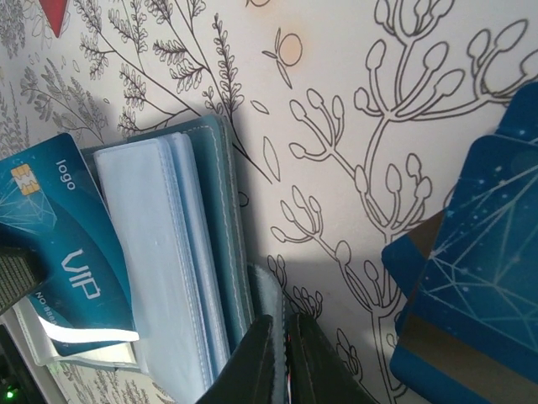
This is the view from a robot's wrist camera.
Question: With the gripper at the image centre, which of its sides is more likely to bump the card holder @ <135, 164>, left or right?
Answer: Left.

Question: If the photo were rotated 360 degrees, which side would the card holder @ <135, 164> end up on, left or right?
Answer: Left.

